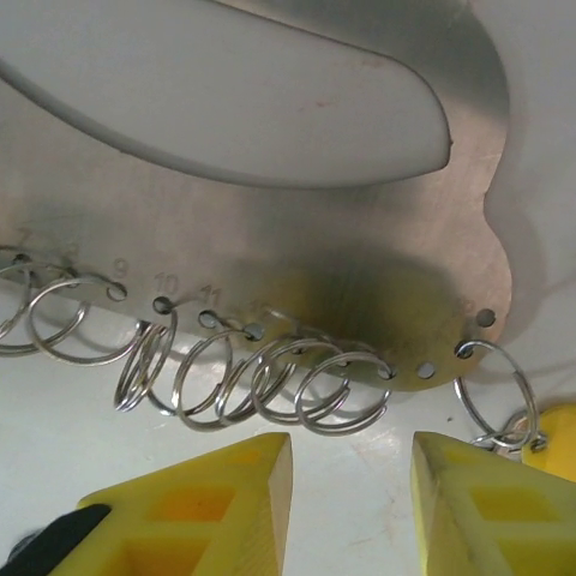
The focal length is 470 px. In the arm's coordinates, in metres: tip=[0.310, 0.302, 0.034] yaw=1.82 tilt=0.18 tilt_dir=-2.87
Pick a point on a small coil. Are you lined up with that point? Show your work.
Small coil: pixel (269, 377)
Where the gripper would land: (352, 407)
Error right in the picture ≈ -0.020 m
Error up in the picture ≈ 0.008 m
Picture right, in the arm's axes = (cos(yaw), sin(yaw)) = (cos(1.82), sin(1.82)) = (-0.247, 0.969)
Picture up, in the arm's axes = (-sin(yaw), cos(yaw)) = (-0.969, -0.247)
Move = error right × picture right + error up × picture up = -0.020 × (-0.247, 0.969) + 0.008 × (-0.969, -0.247) = (-0.003, -0.021) m
Goal = tip + move = (0.310, 0.302) + (-0.003, -0.021) = (0.307, 0.281) m
Distance to move = √((-0.003)² + (-0.021)²) = 0.021 m
Lined up (within 0.02 m)? 0.021 ≥ 0.02, so no
